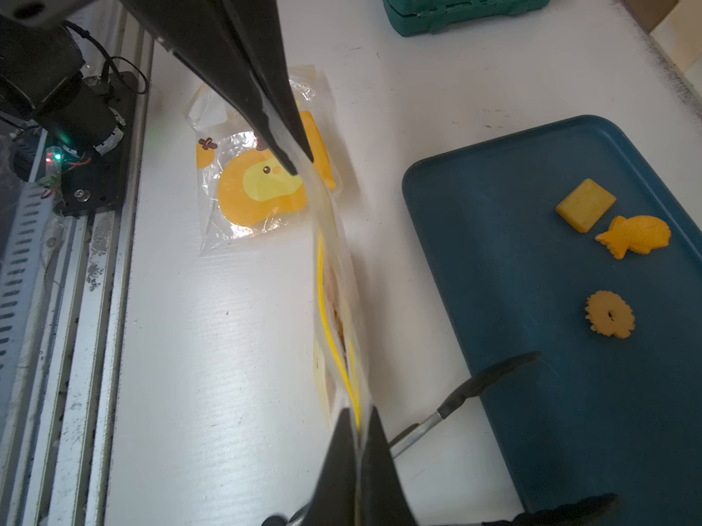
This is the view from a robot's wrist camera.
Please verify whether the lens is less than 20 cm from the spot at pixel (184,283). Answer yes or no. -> no
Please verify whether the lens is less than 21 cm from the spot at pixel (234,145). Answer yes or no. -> no
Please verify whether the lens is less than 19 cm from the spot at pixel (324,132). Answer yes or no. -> no
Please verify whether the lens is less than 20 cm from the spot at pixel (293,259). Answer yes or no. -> no
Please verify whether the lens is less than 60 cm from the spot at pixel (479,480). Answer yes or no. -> yes
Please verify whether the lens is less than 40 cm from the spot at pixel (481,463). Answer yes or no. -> yes
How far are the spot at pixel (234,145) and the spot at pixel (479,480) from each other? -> ~38.4 cm
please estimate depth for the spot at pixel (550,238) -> ~29.9 cm
